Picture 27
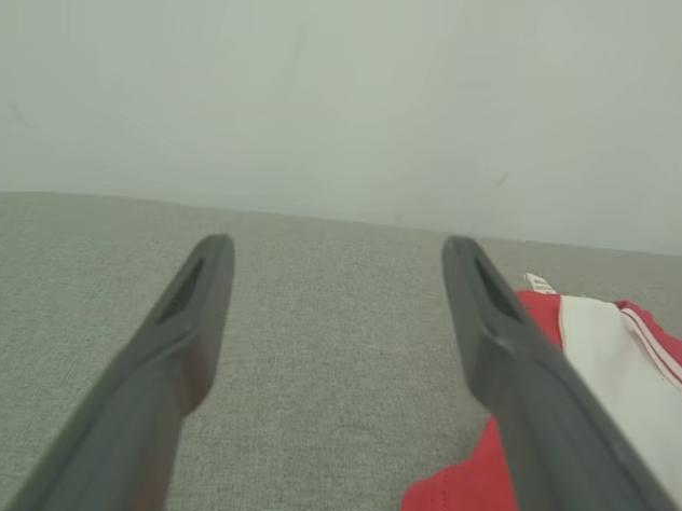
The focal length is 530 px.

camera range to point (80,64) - 556 millimetres
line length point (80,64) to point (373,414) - 518 millimetres
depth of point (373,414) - 265 millimetres
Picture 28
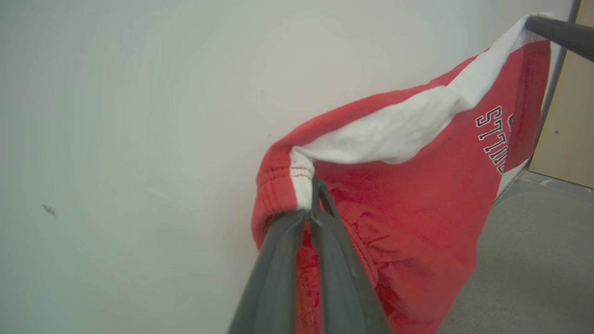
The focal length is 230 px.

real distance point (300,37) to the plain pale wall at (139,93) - 144 millimetres
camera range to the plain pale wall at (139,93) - 146 millimetres
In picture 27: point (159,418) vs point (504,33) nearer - Point (159,418)
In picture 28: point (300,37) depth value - 206 millimetres
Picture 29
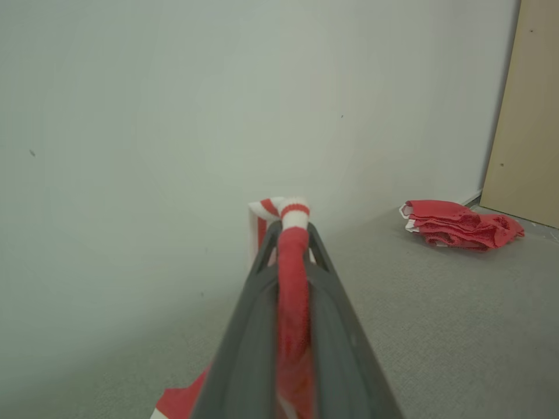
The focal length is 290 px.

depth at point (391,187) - 862 millimetres
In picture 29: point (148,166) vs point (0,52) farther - Point (148,166)
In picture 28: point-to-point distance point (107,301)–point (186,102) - 167 millimetres
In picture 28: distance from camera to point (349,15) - 232 millimetres
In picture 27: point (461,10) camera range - 554 millimetres
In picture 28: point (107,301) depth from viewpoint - 167 millimetres
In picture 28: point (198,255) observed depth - 204 millimetres
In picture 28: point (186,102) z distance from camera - 165 millimetres
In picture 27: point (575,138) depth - 628 millimetres
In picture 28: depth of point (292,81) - 213 millimetres
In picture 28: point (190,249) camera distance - 198 millimetres
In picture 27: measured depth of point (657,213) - 680 millimetres
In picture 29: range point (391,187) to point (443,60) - 408 millimetres
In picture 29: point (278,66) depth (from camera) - 538 millimetres
